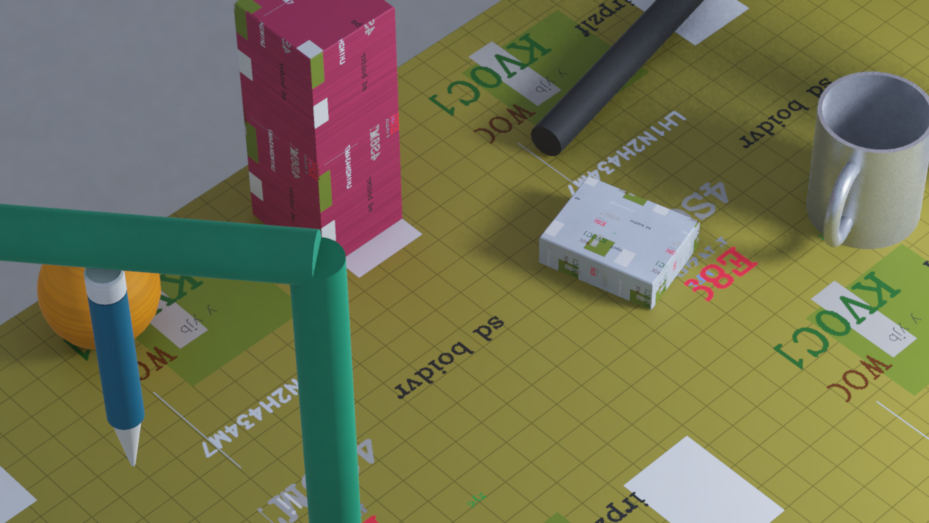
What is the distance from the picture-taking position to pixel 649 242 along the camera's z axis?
1.787m

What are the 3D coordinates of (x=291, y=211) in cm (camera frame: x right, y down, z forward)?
(-11.2, -3.2, 179.5)

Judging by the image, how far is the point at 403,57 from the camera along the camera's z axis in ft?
9.686

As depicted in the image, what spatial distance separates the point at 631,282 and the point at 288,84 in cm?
25.7

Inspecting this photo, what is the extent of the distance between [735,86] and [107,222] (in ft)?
2.694

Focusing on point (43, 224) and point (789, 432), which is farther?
point (789, 432)

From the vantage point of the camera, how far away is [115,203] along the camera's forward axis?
280.7cm

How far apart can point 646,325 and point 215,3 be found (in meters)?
1.339

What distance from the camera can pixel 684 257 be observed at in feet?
5.902

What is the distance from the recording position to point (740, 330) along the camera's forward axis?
5.800ft

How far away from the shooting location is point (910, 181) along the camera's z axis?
178.0 cm

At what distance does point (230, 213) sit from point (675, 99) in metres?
0.320

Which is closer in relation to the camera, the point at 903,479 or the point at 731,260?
the point at 903,479

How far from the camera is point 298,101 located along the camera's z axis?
1707 millimetres

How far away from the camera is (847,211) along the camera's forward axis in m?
1.795

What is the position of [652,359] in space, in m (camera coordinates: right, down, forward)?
(0.119, 0.062, 1.752)

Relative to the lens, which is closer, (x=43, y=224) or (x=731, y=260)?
(x=43, y=224)

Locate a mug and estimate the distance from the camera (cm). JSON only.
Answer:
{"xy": [863, 179], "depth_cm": 176.9}
